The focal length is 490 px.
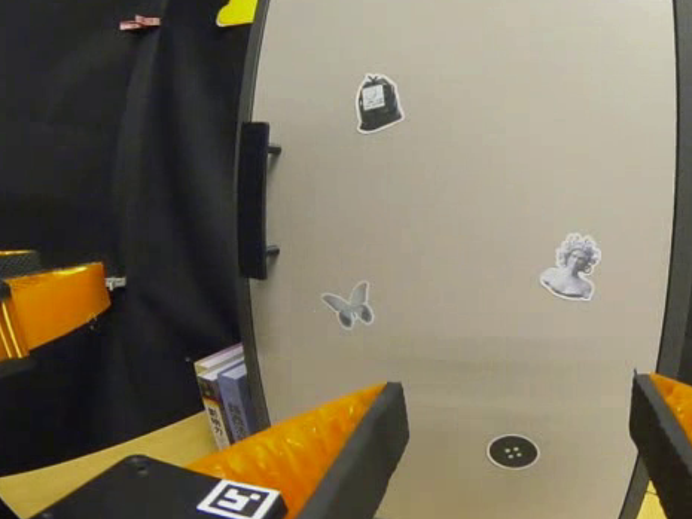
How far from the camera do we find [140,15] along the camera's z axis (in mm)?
952

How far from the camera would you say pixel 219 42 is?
93.7 cm

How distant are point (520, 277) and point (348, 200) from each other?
0.141 meters

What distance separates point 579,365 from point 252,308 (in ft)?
0.908

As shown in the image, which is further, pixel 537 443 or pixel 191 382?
pixel 191 382

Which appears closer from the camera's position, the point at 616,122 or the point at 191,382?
the point at 616,122

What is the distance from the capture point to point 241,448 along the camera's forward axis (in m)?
0.117

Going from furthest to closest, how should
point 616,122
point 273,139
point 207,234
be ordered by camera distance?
point 207,234 → point 273,139 → point 616,122

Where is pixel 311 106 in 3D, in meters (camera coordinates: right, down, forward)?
(-0.032, -0.134, 0.362)

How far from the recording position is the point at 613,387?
0.277 meters

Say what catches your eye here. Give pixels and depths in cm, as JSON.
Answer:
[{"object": "vertical handle", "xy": [252, 198], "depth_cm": 37.8}]

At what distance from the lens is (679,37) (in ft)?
0.688

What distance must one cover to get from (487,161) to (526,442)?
0.238 metres

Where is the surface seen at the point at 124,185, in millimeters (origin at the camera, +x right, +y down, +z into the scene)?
(-509, -152, 982)

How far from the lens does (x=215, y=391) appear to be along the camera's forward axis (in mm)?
607

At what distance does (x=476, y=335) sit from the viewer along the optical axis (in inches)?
12.64

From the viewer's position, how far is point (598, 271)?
0.268 meters

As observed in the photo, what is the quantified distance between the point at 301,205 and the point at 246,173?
2.14 inches
